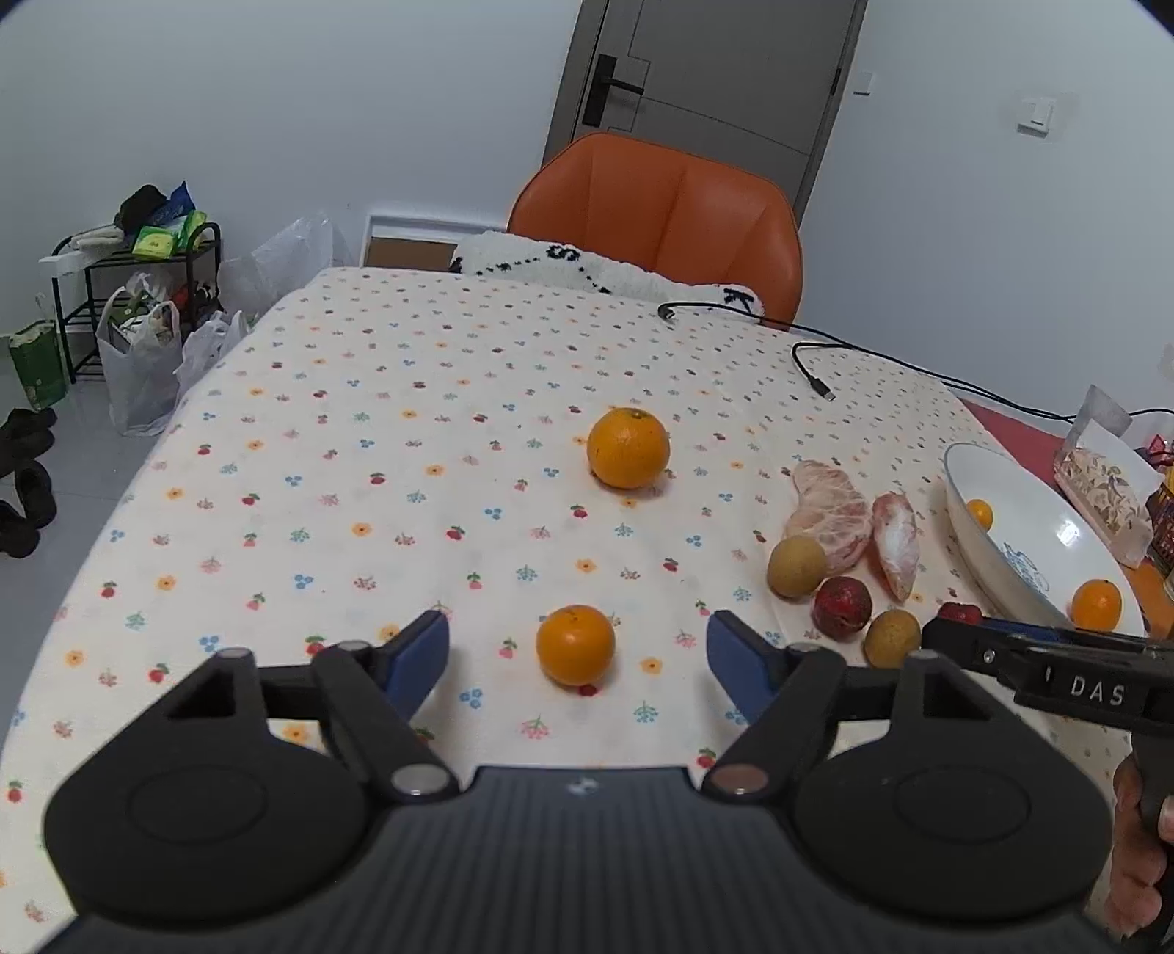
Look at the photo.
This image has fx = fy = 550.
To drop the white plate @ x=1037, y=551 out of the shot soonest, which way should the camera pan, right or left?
left
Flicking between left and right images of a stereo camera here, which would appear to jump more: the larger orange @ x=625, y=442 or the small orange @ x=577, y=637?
the small orange
